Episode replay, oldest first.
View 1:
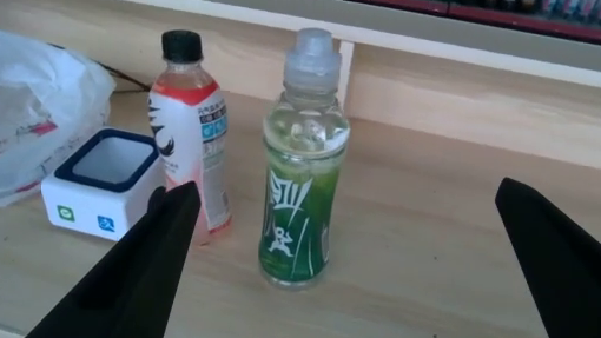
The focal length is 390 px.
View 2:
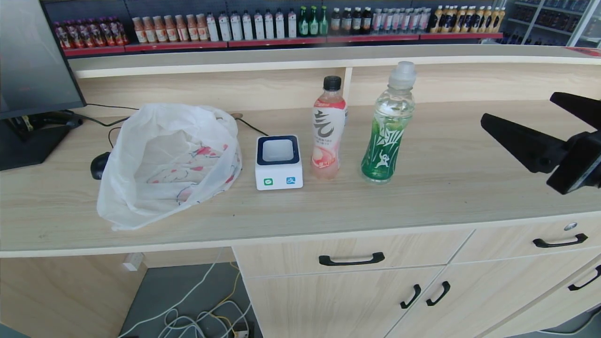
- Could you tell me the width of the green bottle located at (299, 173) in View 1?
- 5.7 cm
